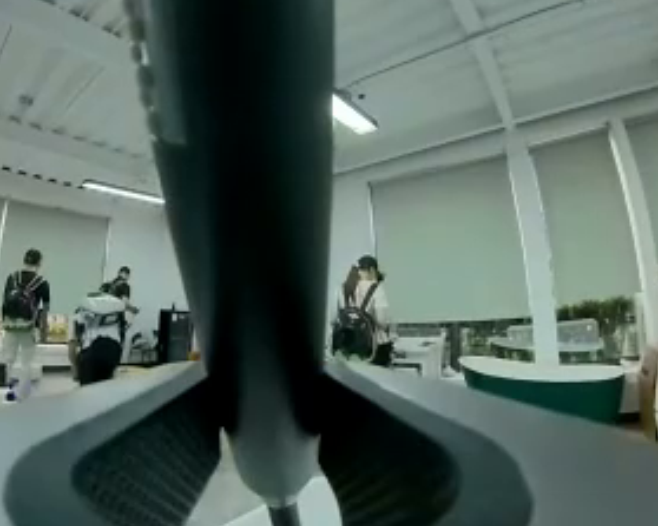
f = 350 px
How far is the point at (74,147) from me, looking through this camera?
The camera depth at the point at (74,147) is 289 cm.
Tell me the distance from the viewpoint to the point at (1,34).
The range from the camera to the point at (1,34) is 136 cm.
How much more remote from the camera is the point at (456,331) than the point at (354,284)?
Seen from the camera, the point at (456,331) lies further off than the point at (354,284) by about 81 cm.
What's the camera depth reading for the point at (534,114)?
The distance from the camera to the point at (534,114) is 278 cm.
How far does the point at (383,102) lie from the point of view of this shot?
From the look of it, the point at (383,102) is 286 cm from the camera.
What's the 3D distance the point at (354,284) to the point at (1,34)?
The segment joining the point at (354,284) and the point at (1,34) has a length of 302 cm.
